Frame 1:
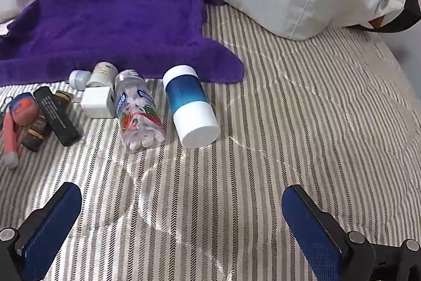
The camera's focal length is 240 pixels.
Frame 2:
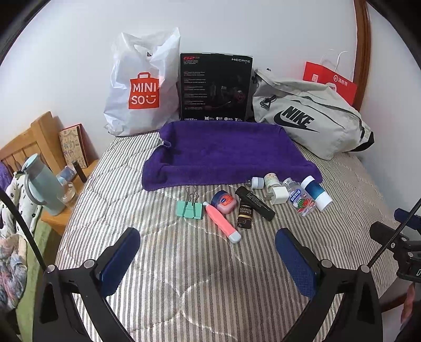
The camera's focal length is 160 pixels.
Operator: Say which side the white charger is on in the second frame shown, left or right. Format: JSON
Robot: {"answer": "right"}
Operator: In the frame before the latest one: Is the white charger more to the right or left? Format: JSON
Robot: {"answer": "left"}
